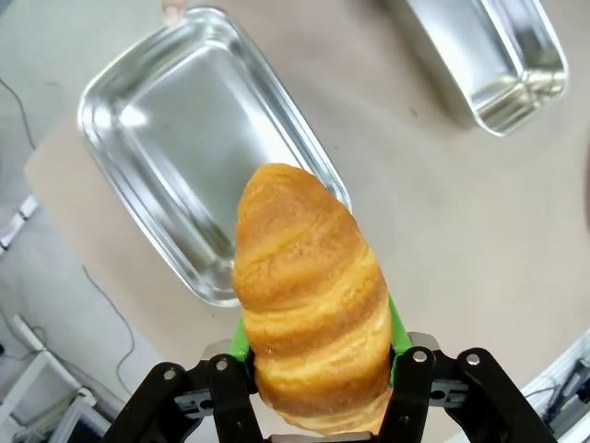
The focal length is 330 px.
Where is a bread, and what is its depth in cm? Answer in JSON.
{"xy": [310, 286], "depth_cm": 9.6}
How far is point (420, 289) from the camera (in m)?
0.30
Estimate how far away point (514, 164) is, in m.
0.28
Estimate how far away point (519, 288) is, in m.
0.32
